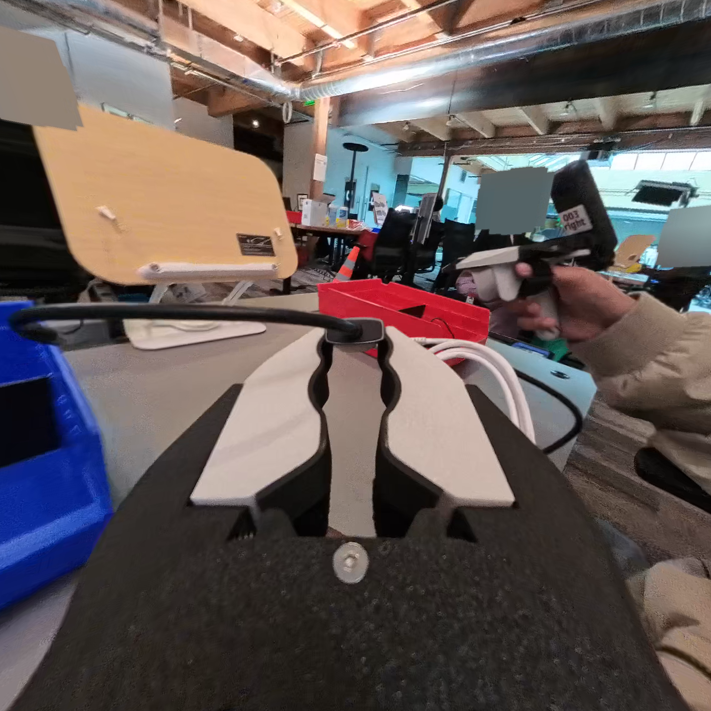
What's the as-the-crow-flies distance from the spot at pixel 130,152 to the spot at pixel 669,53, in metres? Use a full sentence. Measured point to point, the spot at pixel 130,152 and the spot at pixel 669,53 are 4.57 meters apart.
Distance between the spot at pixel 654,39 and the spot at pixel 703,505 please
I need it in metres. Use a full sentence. The 3D distance between the spot at pixel 654,39 and the spot at pixel 703,505 comes to 4.55 meters.
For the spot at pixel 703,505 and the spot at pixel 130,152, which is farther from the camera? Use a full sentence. Of the spot at pixel 703,505 and the spot at pixel 130,152, the camera is farther from the spot at pixel 130,152.
